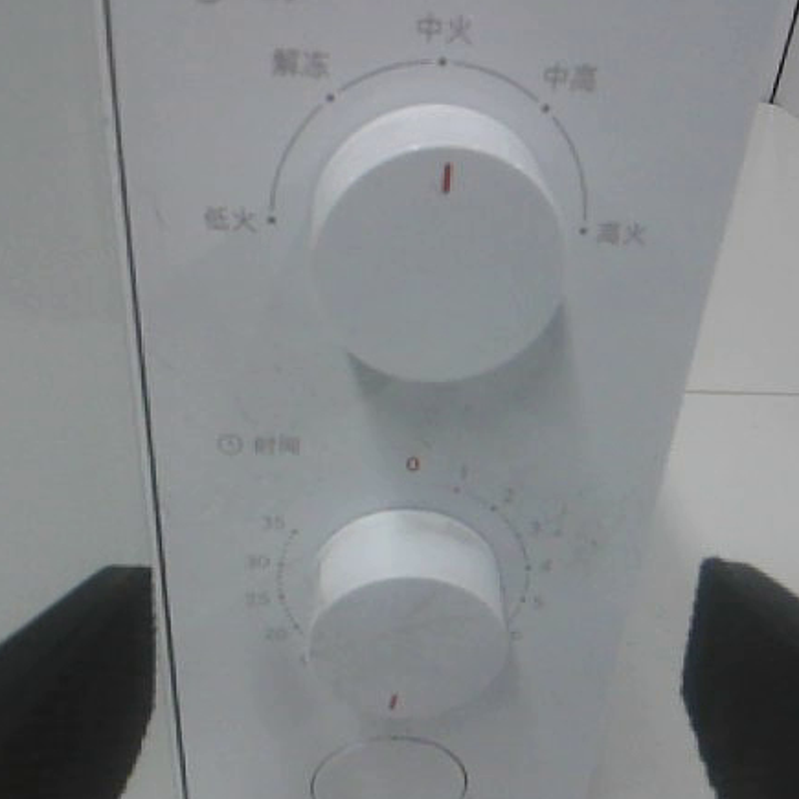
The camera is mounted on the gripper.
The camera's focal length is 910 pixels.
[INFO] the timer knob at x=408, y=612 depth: 16.2cm
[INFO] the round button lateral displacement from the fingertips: Left by 0.7cm
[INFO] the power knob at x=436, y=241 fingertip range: 5.2cm
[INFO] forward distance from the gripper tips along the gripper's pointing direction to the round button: 6.6cm
